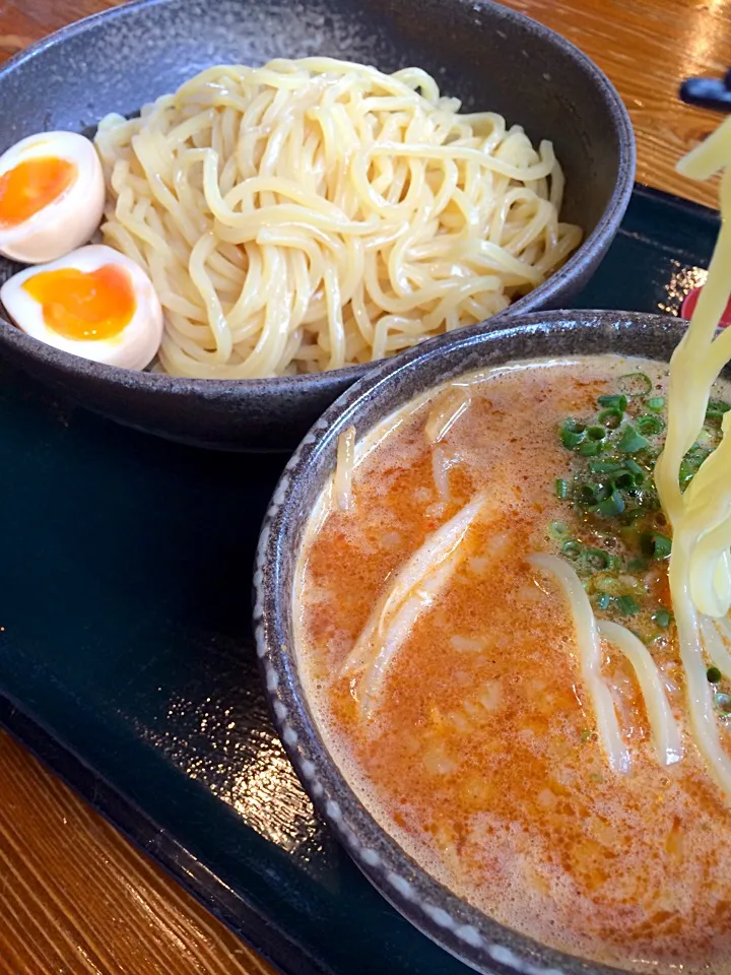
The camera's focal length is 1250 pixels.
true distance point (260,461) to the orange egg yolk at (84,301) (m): 0.07
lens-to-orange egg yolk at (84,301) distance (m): 0.38
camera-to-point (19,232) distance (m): 0.39
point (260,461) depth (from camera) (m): 0.38
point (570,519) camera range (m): 0.32
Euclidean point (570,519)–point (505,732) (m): 0.06
